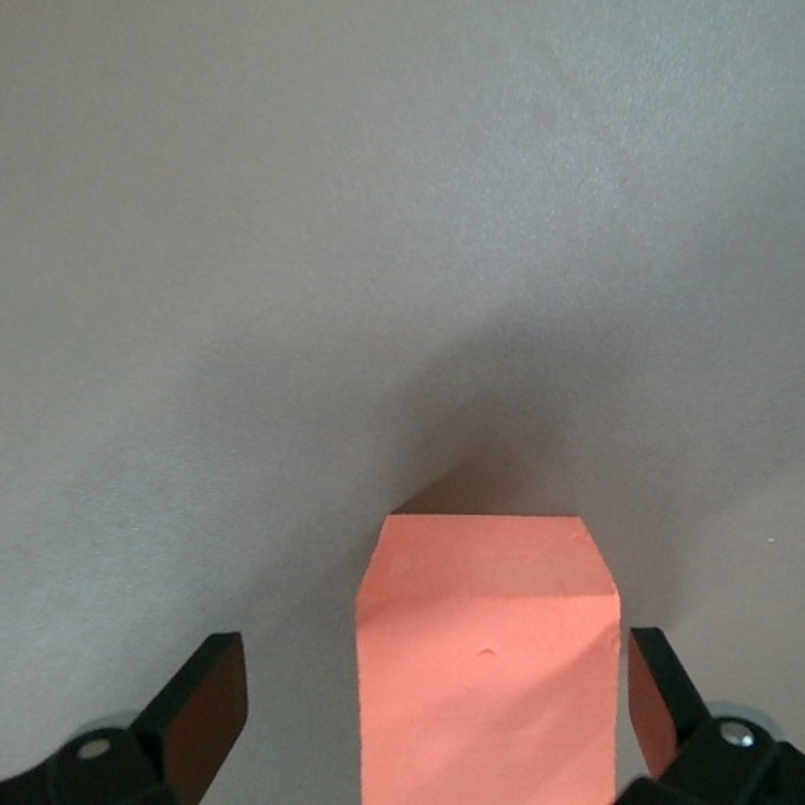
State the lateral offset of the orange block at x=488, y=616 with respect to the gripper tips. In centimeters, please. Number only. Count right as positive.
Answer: 1.3
